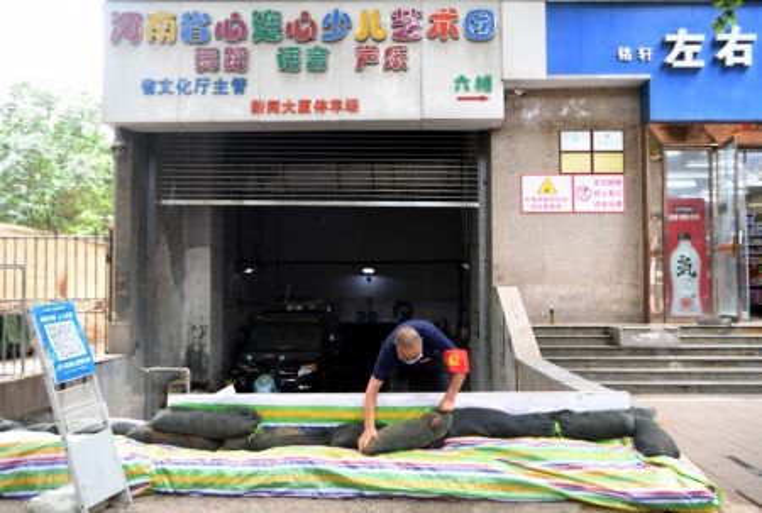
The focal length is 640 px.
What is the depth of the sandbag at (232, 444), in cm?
509.8
